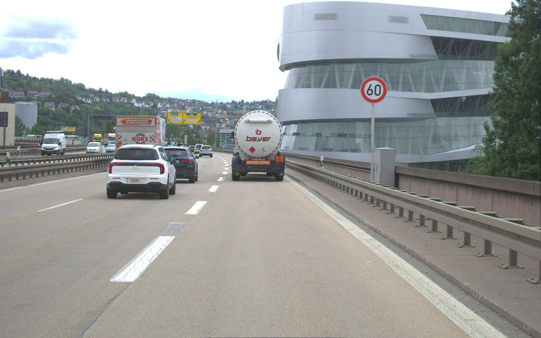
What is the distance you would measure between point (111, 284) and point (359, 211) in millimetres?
13567

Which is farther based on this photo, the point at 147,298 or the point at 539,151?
the point at 539,151

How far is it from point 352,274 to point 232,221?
8.93 metres

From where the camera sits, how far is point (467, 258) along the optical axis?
13405mm

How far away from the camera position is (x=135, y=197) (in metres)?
30.3

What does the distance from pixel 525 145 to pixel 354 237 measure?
30.9 meters

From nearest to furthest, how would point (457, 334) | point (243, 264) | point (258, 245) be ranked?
point (457, 334)
point (243, 264)
point (258, 245)

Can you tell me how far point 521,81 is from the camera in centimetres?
4888

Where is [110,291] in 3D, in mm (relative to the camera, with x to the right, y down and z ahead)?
(-1737, 1365, 10569)

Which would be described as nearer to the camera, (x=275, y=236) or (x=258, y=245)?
(x=258, y=245)

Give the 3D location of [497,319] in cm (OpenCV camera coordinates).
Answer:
(214, 143, 904)

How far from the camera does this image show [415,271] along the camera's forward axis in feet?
41.1

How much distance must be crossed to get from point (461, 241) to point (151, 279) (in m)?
6.25

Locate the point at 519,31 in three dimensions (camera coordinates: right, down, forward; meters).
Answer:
(12.40, -6.61, 47.74)

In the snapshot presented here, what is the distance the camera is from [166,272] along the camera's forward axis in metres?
12.2

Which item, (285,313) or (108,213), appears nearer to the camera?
(285,313)

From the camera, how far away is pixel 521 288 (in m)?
10.5

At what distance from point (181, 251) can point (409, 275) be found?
4.00 m

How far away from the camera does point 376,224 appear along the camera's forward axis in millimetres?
19913

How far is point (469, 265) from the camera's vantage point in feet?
41.5

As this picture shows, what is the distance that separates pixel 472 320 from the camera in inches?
354

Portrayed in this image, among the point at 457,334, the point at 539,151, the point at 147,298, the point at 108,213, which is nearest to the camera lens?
the point at 457,334

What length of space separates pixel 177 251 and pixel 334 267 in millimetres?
2863
